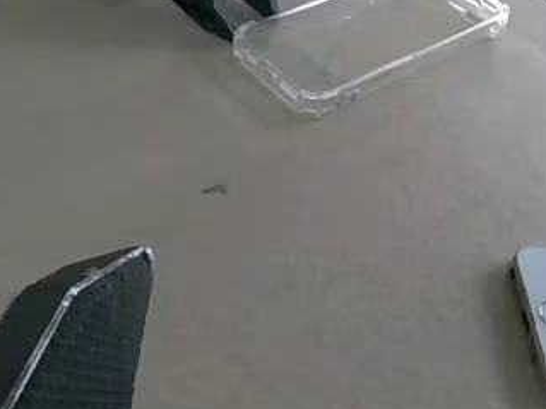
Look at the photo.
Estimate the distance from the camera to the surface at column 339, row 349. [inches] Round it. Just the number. 8
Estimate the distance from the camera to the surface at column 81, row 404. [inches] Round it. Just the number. 3
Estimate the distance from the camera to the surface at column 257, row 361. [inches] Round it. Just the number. 8
